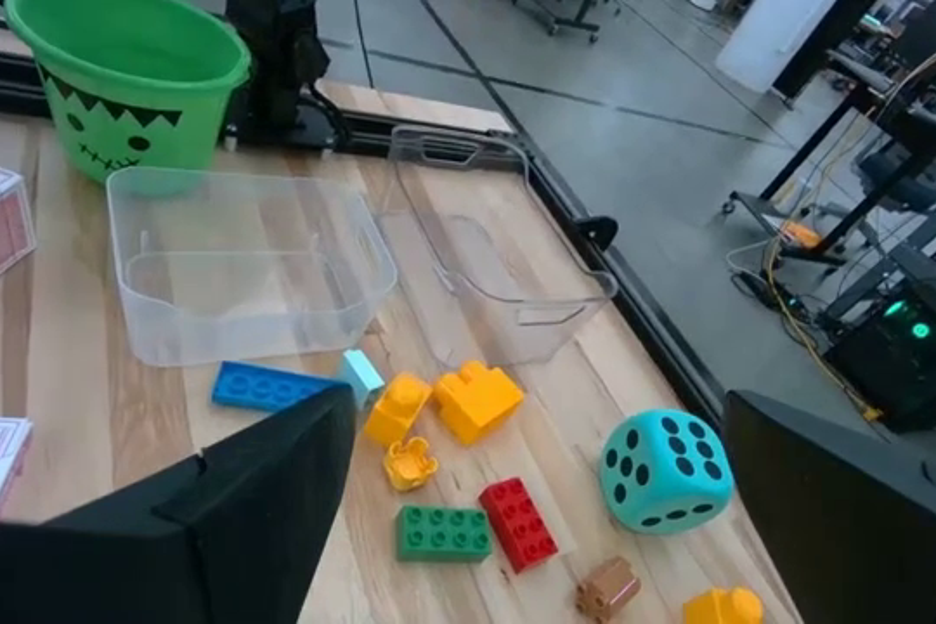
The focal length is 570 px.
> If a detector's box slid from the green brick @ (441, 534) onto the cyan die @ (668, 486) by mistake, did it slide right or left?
Right
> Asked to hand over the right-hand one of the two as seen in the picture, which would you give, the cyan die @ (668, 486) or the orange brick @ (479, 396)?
The cyan die
